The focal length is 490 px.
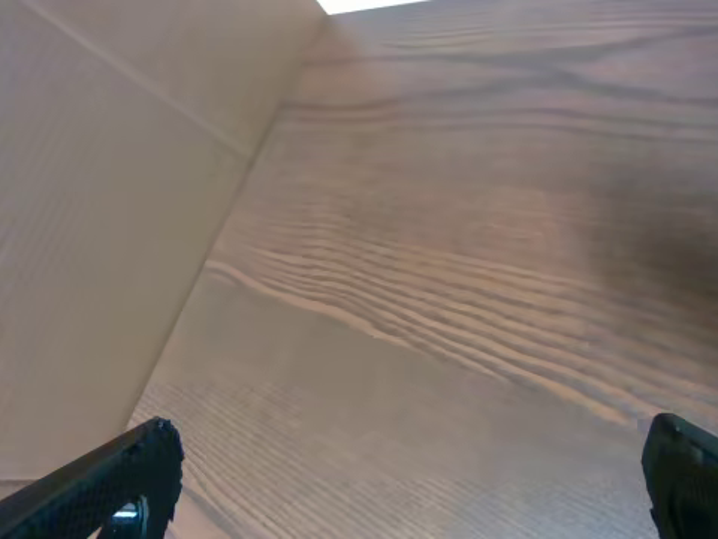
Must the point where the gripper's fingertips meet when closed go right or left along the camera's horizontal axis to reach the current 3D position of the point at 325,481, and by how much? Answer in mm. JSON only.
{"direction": "left", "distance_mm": 32}

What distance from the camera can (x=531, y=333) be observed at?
31.9 centimetres

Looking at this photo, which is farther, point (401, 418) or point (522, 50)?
point (522, 50)

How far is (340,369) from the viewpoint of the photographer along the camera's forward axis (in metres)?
0.40

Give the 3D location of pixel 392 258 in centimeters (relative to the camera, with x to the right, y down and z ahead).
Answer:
(2.9, -0.9, 41.0)

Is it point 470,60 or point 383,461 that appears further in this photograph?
point 470,60

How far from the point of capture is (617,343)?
28.6cm

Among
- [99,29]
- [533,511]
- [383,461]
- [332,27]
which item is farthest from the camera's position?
[332,27]

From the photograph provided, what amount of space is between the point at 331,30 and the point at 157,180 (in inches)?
10.79

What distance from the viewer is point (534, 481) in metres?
0.28

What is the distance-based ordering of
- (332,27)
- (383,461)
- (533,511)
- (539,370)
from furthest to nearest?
1. (332,27)
2. (383,461)
3. (539,370)
4. (533,511)

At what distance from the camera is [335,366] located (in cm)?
40.3

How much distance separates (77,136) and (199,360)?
0.23 meters

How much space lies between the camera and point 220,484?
42.5cm

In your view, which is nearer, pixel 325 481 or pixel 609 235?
pixel 609 235

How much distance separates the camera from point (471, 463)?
0.31 metres

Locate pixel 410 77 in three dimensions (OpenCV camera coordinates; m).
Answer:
(0.052, -0.192, 0.482)

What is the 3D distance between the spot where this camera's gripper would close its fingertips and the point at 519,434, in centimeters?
23.7

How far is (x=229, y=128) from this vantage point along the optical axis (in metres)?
0.56

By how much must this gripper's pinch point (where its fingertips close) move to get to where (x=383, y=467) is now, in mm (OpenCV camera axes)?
(11, 107, 250)

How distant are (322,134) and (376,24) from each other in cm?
14.4

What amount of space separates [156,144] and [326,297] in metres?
0.24

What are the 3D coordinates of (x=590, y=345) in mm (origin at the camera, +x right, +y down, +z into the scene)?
(146, 48, 295)

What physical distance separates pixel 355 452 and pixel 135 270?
30.1 centimetres

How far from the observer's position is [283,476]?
0.39 m

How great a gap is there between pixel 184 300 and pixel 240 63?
269 mm

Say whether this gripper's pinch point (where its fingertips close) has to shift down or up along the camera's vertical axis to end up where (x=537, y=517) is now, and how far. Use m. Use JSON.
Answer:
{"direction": "down", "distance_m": 0.113}
